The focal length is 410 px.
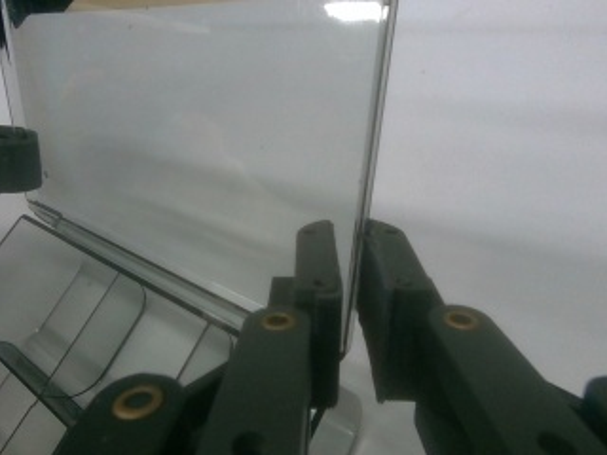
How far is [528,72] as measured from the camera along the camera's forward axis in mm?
189

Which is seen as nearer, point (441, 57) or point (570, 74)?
point (570, 74)

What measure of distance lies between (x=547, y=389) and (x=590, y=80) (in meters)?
0.176

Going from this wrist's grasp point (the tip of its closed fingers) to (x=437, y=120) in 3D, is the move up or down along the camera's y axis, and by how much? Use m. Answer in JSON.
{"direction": "up", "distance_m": 0.058}

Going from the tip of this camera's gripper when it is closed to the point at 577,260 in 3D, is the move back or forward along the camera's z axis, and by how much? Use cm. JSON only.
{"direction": "forward", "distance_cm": 3.2}

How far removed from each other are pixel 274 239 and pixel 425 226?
71 mm

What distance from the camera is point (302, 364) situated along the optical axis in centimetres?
6.0

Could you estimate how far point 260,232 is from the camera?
204mm

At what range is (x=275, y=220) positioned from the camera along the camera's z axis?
202 millimetres

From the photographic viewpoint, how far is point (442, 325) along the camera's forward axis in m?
0.068

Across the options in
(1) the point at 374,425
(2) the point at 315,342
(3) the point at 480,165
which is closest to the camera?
(2) the point at 315,342

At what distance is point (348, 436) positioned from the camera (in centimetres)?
14.4

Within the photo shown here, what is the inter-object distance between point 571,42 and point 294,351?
0.206m

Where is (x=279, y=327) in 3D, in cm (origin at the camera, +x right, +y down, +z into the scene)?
(-0.4, 1.7, 7.0)

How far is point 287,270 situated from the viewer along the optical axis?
18.8cm

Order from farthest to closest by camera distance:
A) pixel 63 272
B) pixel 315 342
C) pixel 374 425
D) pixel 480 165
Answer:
pixel 63 272 > pixel 480 165 > pixel 374 425 > pixel 315 342

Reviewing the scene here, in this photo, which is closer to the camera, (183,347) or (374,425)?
(374,425)

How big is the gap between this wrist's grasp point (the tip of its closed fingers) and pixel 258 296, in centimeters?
8.6

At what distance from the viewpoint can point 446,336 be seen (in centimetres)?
6.5

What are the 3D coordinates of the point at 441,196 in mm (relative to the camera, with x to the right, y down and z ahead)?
(59, -13, 176)

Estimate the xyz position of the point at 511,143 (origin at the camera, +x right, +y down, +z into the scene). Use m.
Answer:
(0.090, -0.036, 0.176)

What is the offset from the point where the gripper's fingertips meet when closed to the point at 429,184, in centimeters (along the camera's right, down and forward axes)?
(4.5, -2.5, 6.8)

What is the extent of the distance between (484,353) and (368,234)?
0.042m

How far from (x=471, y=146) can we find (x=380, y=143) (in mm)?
42

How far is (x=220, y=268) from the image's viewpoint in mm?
204

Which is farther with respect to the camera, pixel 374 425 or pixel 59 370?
pixel 59 370
